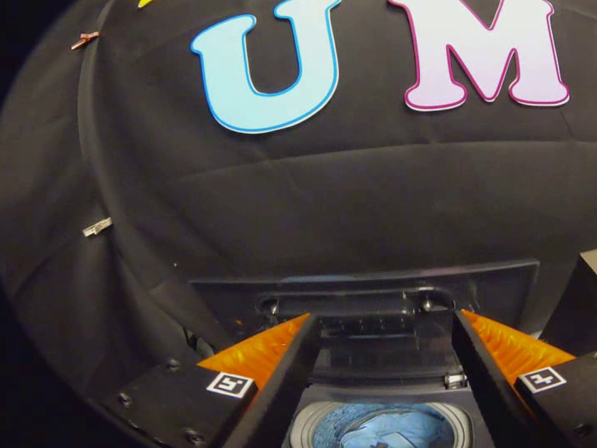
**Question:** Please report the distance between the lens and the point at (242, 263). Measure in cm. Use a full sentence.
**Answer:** Along the camera's viewing axis, the point at (242, 263) is 71 cm out.

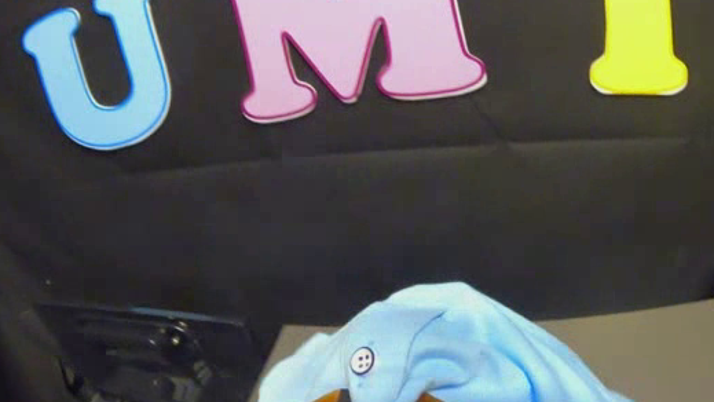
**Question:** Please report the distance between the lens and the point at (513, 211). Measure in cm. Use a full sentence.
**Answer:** Along the camera's viewing axis, the point at (513, 211) is 67 cm out.

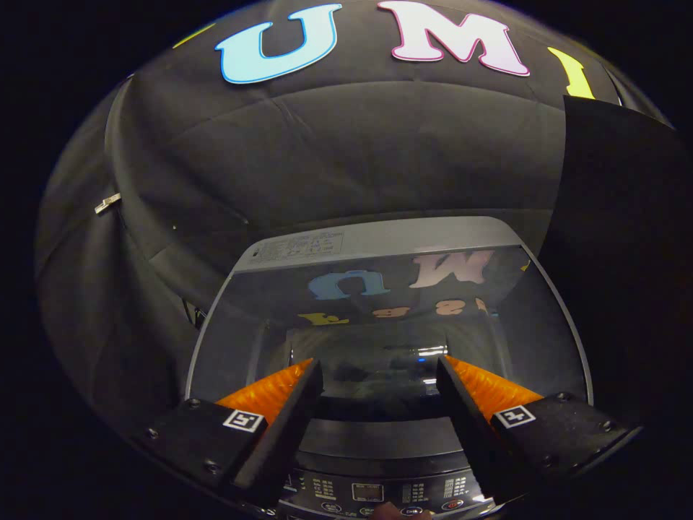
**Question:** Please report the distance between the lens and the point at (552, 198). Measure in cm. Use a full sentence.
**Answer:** Along the camera's viewing axis, the point at (552, 198) is 46 cm out.

